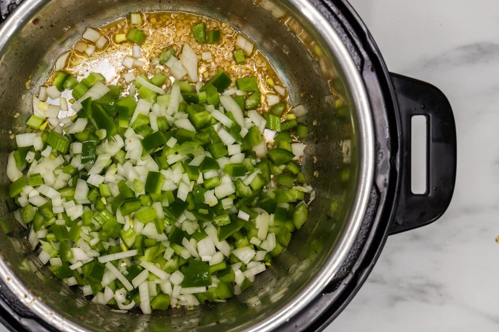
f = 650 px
(1) Please tell me the depth of the white onion piece at (117,256) as seen from the camera. Use inches.
Solution: 16.3in
(2) How long is the white onion piece at (117,256), as best you can tell (inches)?
Solution: 1.0in
